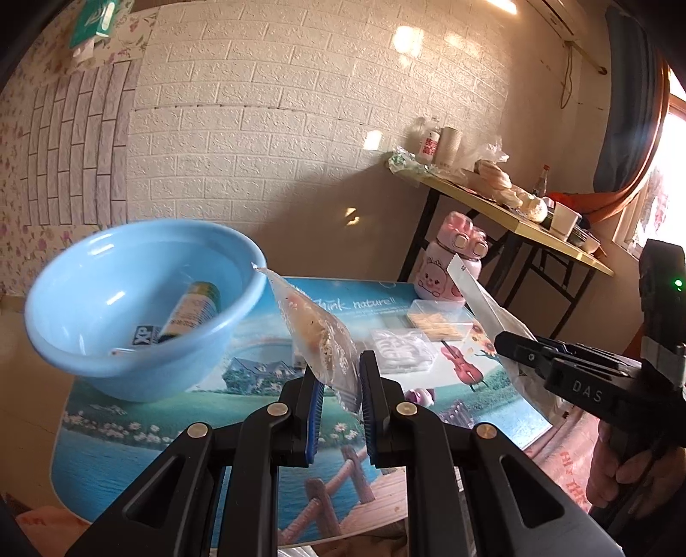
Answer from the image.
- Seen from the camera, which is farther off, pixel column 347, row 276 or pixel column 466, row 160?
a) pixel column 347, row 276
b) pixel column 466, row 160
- a
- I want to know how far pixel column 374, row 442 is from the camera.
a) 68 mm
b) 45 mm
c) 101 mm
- a
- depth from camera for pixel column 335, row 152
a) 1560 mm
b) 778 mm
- b
